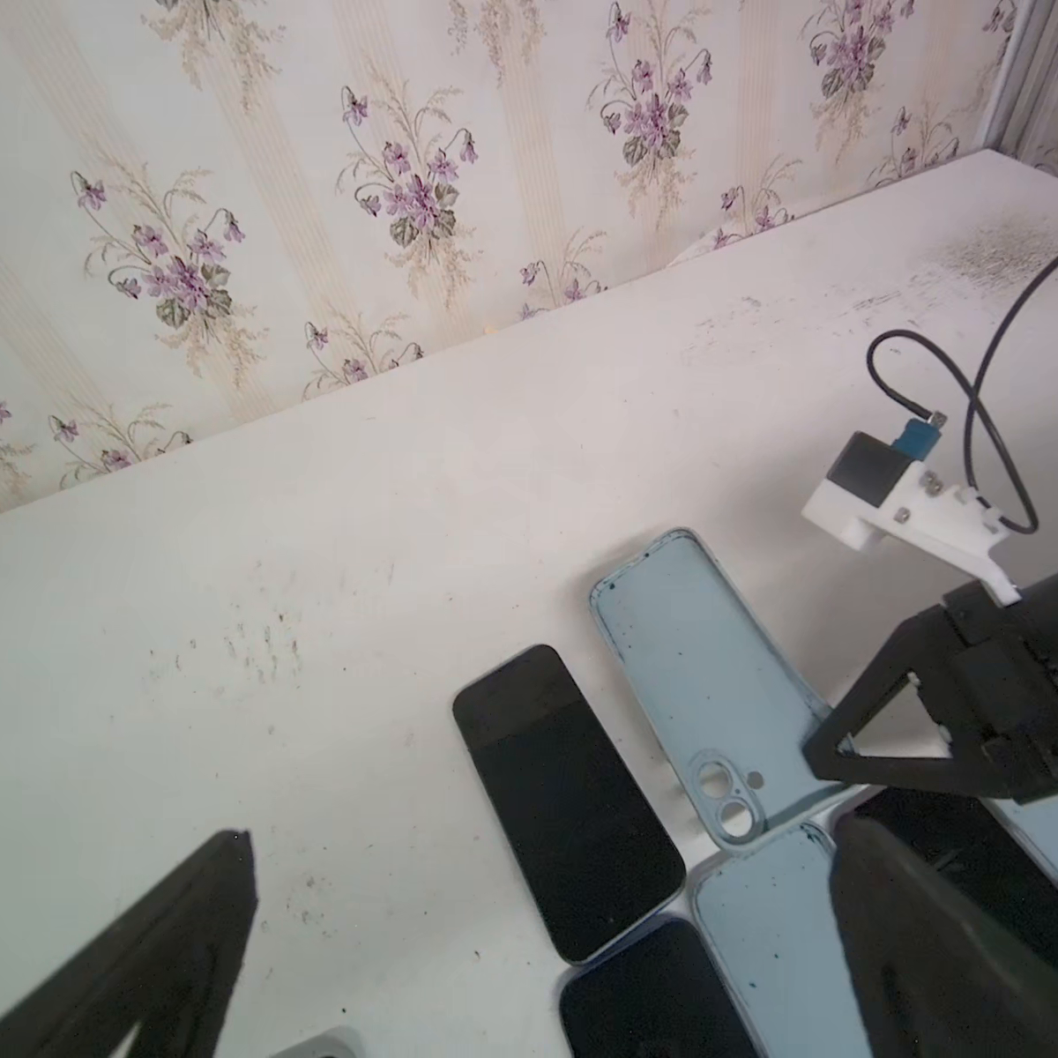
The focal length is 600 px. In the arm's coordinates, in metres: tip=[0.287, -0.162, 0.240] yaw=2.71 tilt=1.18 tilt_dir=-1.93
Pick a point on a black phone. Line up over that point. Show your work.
Black phone: pixel (596, 853)
Going straight down, the gripper lands at: (625, 995)
Gap right in the picture ≈ -0.009 m
Gap up in the picture ≈ 0.054 m
Picture right, in the arm's axes = (cos(yaw), sin(yaw)) = (cos(2.71), sin(2.71)) = (-0.908, 0.418)
Picture up, in the arm's axes = (-sin(yaw), cos(yaw)) = (-0.418, -0.908)
Move = gap right × picture right + gap up × picture up = -0.009 × (-0.908, 0.418) + 0.054 × (-0.418, -0.908) = (-0.014, -0.053) m
Goal = tip + move = (0.287, -0.162) + (-0.014, -0.053) = (0.273, -0.215) m
Distance to move = √((-0.014)² + (-0.053)²) = 0.055 m
Already lined up (within 0.02 m)? 0.055 ≥ 0.02, so no
